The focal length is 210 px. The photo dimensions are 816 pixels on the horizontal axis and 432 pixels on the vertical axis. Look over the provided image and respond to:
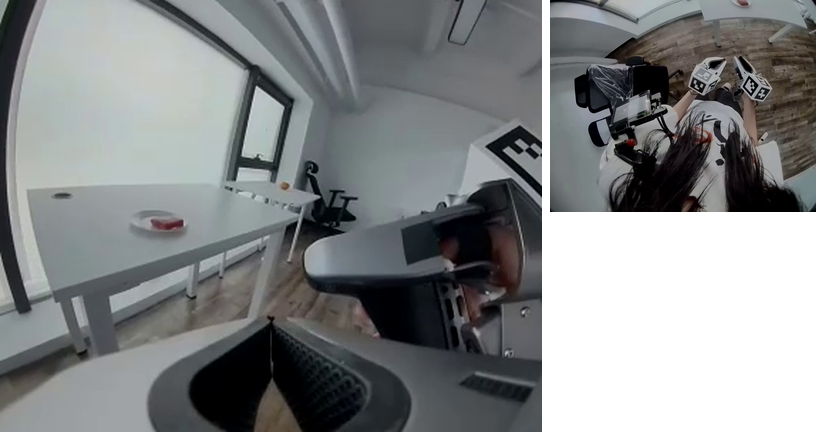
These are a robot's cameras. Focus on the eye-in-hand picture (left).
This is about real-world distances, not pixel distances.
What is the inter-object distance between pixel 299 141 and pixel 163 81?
166.6cm

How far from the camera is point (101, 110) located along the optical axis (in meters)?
0.83

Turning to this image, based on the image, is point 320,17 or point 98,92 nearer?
point 98,92

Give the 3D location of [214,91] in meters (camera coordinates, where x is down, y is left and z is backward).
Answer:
(-0.842, 0.385, -1.301)

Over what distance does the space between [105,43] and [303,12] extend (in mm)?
1131

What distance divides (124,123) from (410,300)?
4.360 ft

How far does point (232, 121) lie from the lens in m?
1.58

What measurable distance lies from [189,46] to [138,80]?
360mm

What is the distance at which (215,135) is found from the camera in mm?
1510

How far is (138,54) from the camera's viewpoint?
2.651 ft

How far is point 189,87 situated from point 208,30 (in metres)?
0.37

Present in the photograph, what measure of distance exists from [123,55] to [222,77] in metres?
0.68

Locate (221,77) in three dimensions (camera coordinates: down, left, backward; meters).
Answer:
(-0.941, 0.338, -1.281)

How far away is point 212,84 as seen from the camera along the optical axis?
1.26 meters

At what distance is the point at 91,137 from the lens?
851 mm

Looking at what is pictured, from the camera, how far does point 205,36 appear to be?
100.1 centimetres

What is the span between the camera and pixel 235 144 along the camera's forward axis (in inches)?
65.66

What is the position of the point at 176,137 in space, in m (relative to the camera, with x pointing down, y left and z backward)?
(-0.506, 0.603, -1.265)

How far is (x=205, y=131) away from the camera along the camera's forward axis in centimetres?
141.9

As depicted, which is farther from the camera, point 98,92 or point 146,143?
point 146,143
